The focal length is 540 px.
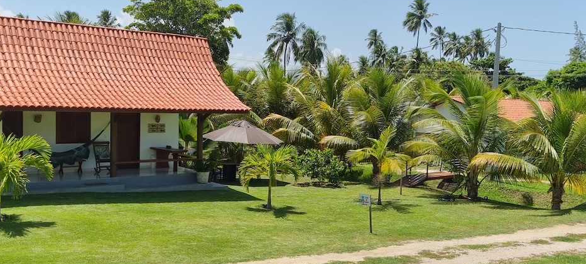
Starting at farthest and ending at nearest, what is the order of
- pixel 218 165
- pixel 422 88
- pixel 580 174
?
pixel 422 88
pixel 218 165
pixel 580 174

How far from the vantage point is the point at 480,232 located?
429 inches

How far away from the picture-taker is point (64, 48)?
15.5m

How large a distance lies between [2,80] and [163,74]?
14.3 feet

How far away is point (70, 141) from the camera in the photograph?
1515cm

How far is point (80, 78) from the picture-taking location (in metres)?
14.7

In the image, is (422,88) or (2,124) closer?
(2,124)

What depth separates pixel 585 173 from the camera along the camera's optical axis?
15283 mm

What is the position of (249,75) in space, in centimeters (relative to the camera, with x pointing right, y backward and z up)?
(-212, -2608, 272)

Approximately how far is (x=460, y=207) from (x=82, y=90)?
10.6 m

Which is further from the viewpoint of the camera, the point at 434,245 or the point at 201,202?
the point at 201,202

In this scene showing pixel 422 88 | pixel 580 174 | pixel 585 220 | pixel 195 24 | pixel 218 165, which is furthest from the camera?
pixel 195 24

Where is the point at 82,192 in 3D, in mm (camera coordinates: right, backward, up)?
(-5234, -13615, -1492)

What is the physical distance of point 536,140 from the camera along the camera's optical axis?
1488 centimetres

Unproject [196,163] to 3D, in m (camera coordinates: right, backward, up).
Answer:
(-2.80, -15.85, -0.91)

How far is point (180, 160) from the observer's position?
14998 mm

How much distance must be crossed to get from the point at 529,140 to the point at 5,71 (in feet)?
46.4

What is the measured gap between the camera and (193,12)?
39.9 m

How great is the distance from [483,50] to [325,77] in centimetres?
5218

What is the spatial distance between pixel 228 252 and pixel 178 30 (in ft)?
112

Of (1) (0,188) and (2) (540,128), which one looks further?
(2) (540,128)

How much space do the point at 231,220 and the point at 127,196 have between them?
378cm

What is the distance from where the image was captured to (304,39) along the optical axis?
6127 centimetres
